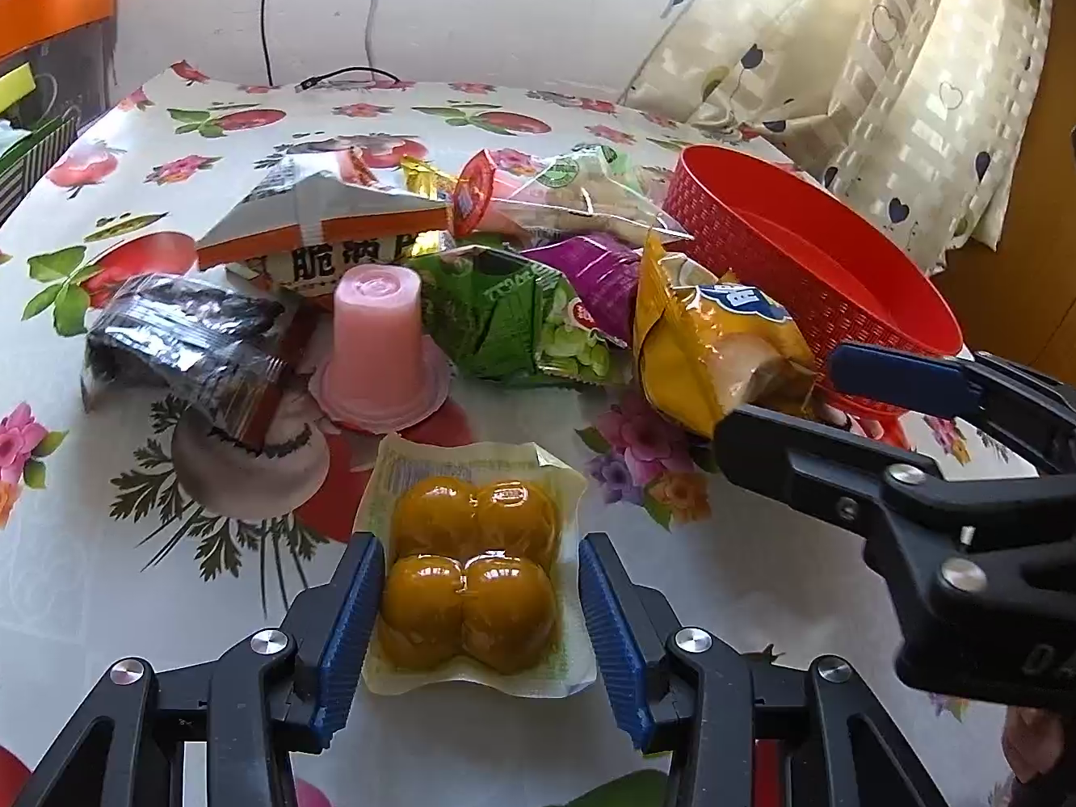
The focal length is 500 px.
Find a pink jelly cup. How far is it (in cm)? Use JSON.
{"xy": [381, 379], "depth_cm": 15.2}
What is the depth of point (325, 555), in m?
0.131
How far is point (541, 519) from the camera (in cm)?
12.5
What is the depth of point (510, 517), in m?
0.122
